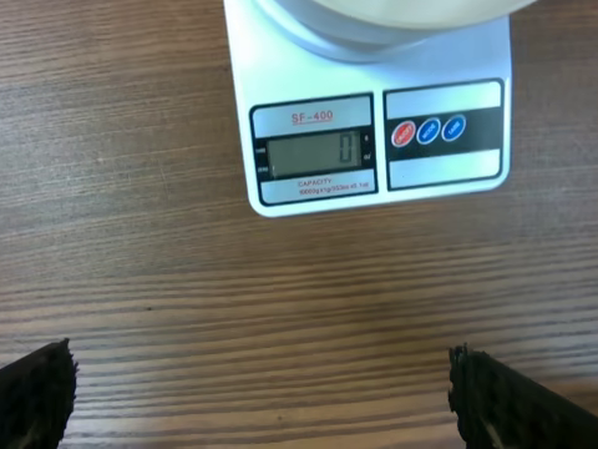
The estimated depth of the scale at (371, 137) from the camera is nine inches.
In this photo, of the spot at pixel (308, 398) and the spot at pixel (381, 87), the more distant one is the spot at pixel (308, 398).
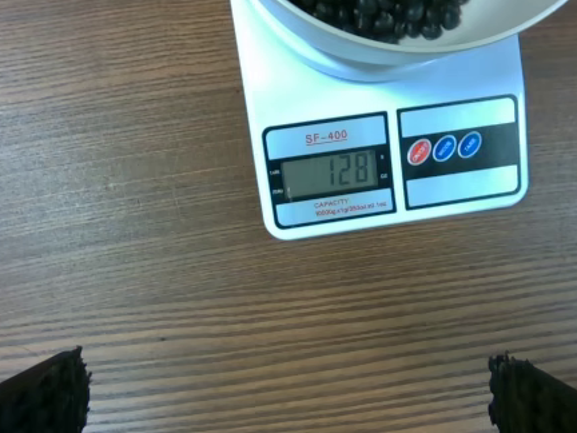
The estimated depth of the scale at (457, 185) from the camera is nine inches.
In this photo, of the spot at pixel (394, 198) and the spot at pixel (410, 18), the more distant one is the spot at pixel (394, 198).
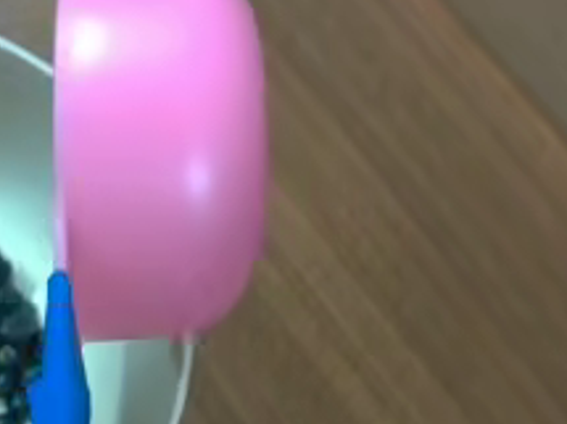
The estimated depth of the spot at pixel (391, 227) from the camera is fifteen inches.
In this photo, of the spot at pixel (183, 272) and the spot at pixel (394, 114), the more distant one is the spot at pixel (394, 114).
